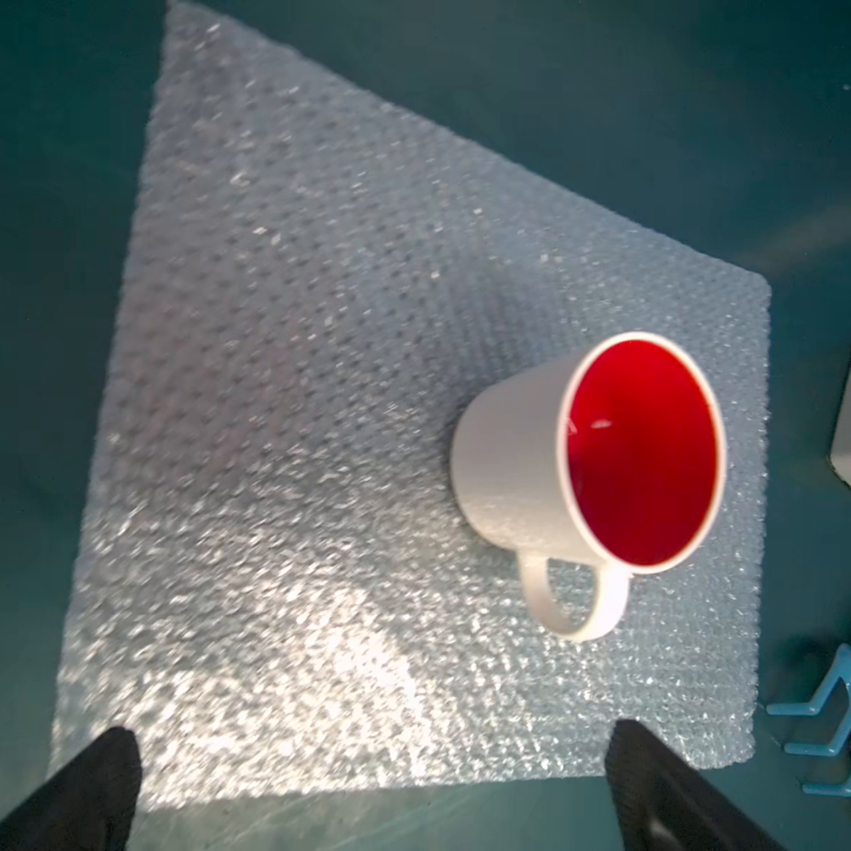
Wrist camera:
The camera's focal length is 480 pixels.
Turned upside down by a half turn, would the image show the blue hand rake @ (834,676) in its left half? yes
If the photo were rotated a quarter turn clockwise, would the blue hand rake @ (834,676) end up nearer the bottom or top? bottom
